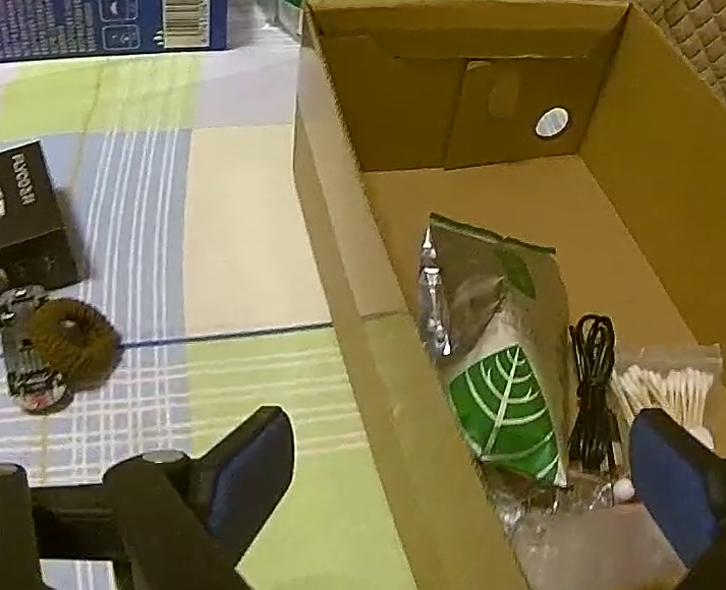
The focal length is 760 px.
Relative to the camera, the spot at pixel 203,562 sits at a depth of 3.0 in.
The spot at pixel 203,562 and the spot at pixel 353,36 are 14.6 in apart.
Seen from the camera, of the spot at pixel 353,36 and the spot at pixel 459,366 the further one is the spot at pixel 353,36.
